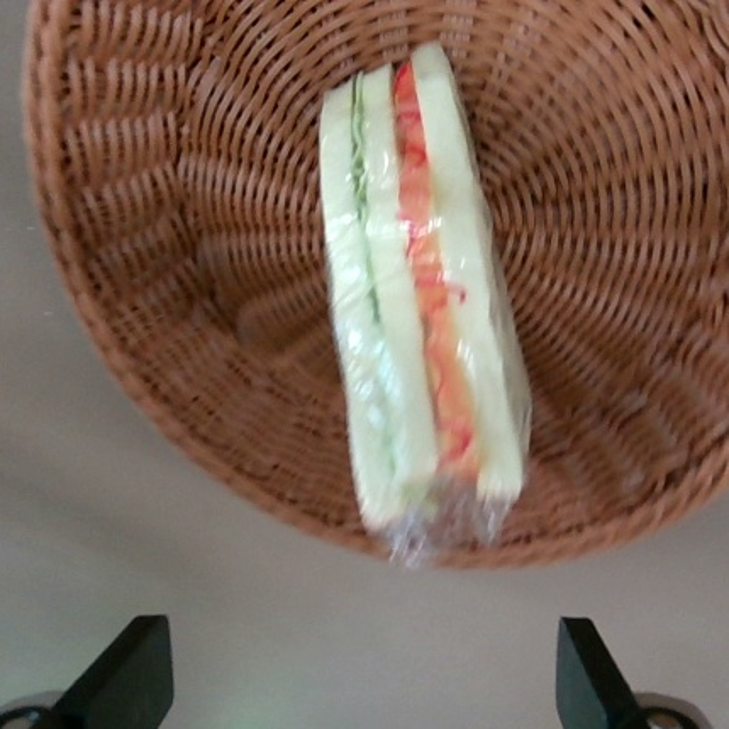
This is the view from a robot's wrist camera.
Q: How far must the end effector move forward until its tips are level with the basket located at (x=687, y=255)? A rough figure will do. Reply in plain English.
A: The forward offset of the basket located at (x=687, y=255) from the gripper's fingertips along the tool axis is 11 centimeters.
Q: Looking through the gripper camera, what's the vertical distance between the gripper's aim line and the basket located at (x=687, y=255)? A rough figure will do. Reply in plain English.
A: In the gripper frame, the vertical correction needed to align with the basket located at (x=687, y=255) is 10 centimeters up.
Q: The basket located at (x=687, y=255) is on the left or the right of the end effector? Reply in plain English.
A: To line up with the basket located at (x=687, y=255), the gripper must shift right.
